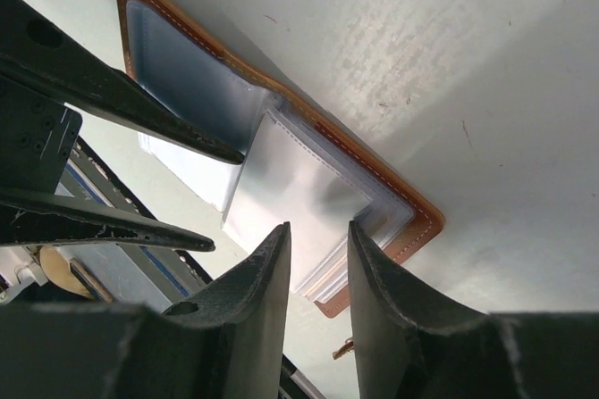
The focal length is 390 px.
1. lateral offset of the card holder located at (312,181) from the gripper fingers, in mm? No need to be exact. Leave out the unit. Count right as positive.
-2
2. How deep is the card holder located at (312,181) relative to the fingertips, in the gripper's pointing direction, in mm? No need to be exact. Leave out the unit.
15
